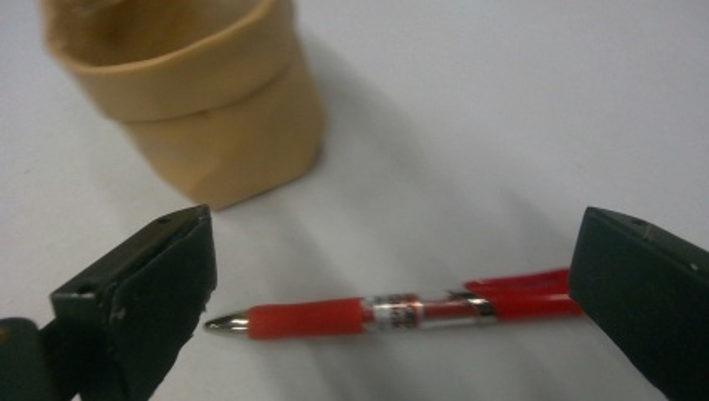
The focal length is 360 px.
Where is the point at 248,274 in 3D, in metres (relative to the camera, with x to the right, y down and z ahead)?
(-0.041, 0.029, 0.140)

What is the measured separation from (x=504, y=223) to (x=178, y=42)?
0.149 m

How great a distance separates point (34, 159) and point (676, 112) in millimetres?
300

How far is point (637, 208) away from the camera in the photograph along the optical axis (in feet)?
0.468

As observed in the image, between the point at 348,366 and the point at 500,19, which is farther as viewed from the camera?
the point at 500,19

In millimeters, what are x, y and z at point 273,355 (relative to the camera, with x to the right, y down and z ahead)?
(-28, 54, 126)

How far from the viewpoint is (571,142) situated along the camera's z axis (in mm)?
159

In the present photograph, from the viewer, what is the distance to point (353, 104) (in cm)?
17.6

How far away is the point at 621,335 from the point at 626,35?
0.181 meters

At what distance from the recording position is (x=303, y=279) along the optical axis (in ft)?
0.452

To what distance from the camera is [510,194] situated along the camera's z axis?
149mm

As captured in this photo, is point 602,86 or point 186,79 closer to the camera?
point 186,79

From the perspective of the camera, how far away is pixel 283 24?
0.098 meters

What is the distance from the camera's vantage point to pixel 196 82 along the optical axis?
90 millimetres

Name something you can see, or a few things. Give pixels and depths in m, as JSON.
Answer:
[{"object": "red pen", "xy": [393, 316], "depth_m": 0.121}]

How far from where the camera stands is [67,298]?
5.4cm

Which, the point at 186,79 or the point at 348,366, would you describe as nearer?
the point at 186,79

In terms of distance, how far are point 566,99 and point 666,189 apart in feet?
0.184
